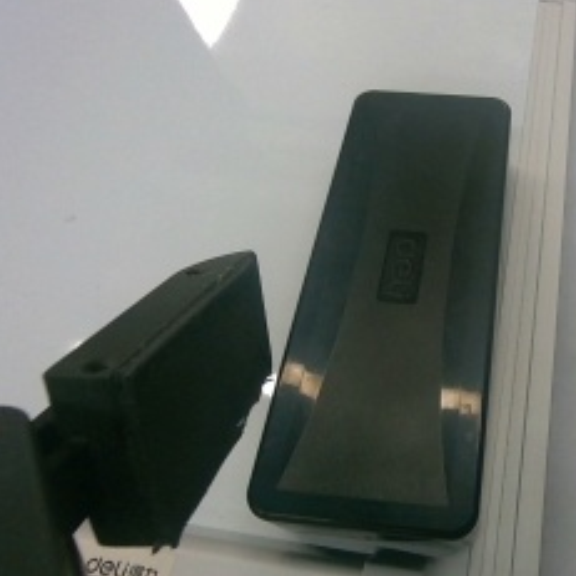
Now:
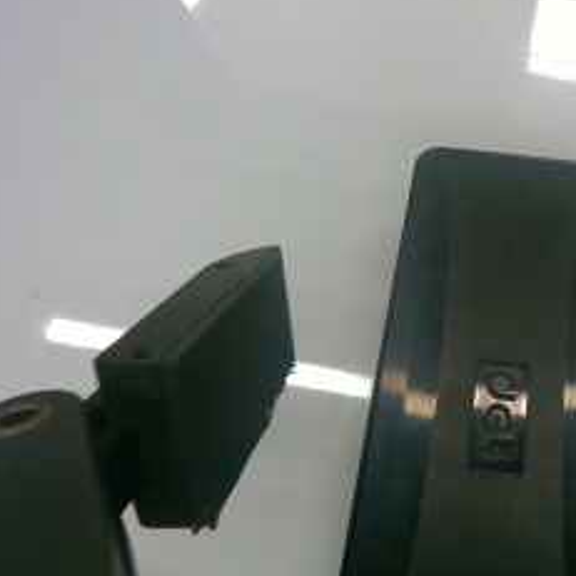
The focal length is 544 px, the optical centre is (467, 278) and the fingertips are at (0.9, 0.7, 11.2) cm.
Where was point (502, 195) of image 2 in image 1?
[416, 124]
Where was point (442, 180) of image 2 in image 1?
[371, 118]
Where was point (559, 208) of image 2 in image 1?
[459, 134]
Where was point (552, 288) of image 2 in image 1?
[448, 186]
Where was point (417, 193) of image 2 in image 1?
[351, 131]
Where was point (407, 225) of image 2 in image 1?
[340, 161]
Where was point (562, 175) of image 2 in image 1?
[463, 107]
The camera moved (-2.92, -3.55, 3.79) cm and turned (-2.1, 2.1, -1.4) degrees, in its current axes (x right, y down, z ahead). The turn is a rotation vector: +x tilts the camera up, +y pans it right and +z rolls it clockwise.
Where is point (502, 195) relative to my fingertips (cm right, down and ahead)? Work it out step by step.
In image 1: (416, 124)
Lens distortion: small
With the camera's turn undone = (416, 124) rotated by (2.1, -2.1, 1.4) degrees = (399, 100)
Shift in x = 399 - 502 = -103 px
Pixels from centre = 399 - 467 = -68 px
Depth = (focal length * move right - pixels from centre * move ahead) / shift = (544 * (-2.92) - (-68) * 3.79) / (-103) = (-1588.48 - (-257.72)) / (-103) = -1330.76 / (-103) = 12.9 cm
Right of the camera = (x - centre x) * depth / focal length = (502 - 467) * 12.9 / 544 = 0.8 cm
Down from the camera = (y - centre y) * depth / focal length = (195 - 278) * 12.9 / 544 = -2.0 cm
From the fingertips = (right, down, depth) - fingertips = (0.8, -2.0, 12.9) - (0.9, 0.7, 11.2) = (-0.1, -2.7, 1.7) cm
Between the fingers? no
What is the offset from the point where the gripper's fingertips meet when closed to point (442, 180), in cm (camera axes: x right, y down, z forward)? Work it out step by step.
In image 1: (371, 118)
Lens distortion: small
With the camera's turn undone = (371, 118) rotated by (2.1, -2.1, 1.4) degrees = (353, 92)
Shift in x = 353 - 442 = -89 px
Pixels from centre = 353 - 467 = -114 px
Depth = (focal length * move right - pixels from centre * move ahead) / shift = (544 * (-2.92) - (-114) * 3.79) / (-89) = (-1588.48 - (-432.06)) / (-89) = -1156.42 / (-89) = 13.0 cm
Right of the camera = (x - centre x) * depth / focal length = (442 - 467) * 13.0 / 544 = -0.6 cm
Down from the camera = (y - centre y) * depth / focal length = (180 - 278) * 13.0 / 544 = -2.3 cm
From the fingertips = (right, down, depth) - fingertips = (-0.6, -2.3, 13.0) - (0.9, 0.7, 11.2) = (-1.5, -3.0, 1.8) cm
Between the fingers? no
